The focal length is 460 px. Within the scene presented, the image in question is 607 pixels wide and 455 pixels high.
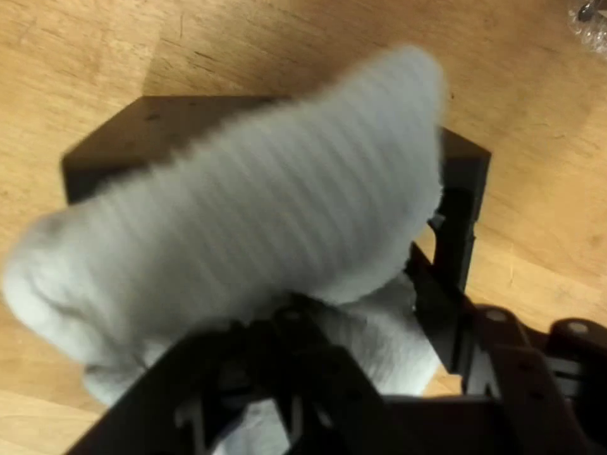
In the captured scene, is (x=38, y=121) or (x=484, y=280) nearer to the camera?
(x=38, y=121)

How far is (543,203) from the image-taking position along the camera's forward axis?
31.5 centimetres

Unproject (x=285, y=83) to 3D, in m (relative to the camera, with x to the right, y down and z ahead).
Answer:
(-0.010, -0.081, 0.262)

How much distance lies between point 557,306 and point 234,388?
31.5 cm

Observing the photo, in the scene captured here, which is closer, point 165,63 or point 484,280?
point 165,63

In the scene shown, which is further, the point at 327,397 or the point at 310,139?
the point at 310,139

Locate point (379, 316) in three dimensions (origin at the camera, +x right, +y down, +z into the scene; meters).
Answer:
(0.025, 0.030, 0.155)

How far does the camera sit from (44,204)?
0.891ft

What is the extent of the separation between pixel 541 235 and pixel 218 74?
239 millimetres

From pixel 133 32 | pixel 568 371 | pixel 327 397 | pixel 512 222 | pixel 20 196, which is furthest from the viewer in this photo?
pixel 512 222

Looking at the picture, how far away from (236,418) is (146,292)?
0.040 m

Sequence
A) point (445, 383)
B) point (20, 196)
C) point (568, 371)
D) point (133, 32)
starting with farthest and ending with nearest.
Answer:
1. point (445, 383)
2. point (20, 196)
3. point (133, 32)
4. point (568, 371)

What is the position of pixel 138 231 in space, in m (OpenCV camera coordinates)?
(-0.044, 0.001, 0.122)

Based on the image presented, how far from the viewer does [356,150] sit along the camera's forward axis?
135 millimetres

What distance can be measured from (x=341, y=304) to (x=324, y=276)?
17mm

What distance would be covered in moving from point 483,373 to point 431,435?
0.093 ft

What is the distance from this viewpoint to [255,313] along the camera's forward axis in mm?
132

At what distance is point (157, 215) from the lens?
0.123 meters

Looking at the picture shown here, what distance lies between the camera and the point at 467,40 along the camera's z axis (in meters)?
0.266

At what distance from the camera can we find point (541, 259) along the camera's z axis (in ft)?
1.094

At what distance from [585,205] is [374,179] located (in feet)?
0.819

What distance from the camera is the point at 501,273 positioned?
1.095 feet

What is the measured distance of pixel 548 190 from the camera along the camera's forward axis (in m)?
0.312
